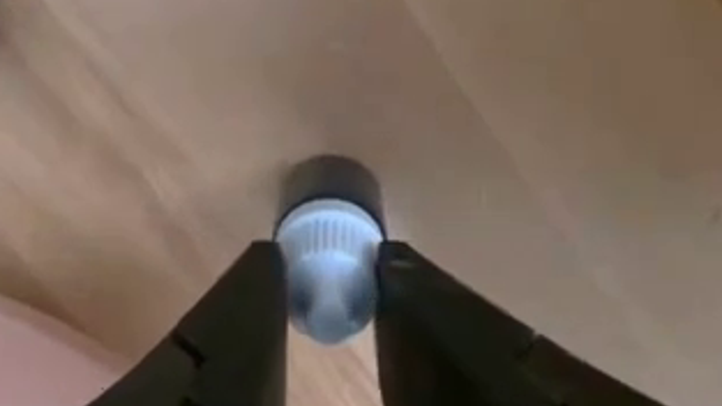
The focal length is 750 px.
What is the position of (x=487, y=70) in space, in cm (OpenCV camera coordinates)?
(2.1, -2.3, 13.3)

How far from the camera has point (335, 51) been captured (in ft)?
0.43

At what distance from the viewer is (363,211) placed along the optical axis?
127 millimetres

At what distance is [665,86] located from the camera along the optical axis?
134 mm

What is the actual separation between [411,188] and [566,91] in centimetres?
3.1

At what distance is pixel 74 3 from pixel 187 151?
34mm

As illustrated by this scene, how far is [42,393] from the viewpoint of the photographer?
5.40 inches

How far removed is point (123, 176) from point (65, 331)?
0.03 m

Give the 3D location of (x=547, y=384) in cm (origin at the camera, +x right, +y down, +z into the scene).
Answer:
(1.6, 1.5, 6.9)

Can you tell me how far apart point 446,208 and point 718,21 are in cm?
5.5

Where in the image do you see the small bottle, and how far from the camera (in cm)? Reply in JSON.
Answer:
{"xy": [326, 254], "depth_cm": 10.5}

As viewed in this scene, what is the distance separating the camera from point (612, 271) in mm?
144

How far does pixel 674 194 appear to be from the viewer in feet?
0.46

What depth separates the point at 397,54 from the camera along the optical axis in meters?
0.13

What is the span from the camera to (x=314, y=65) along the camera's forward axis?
13.2 cm
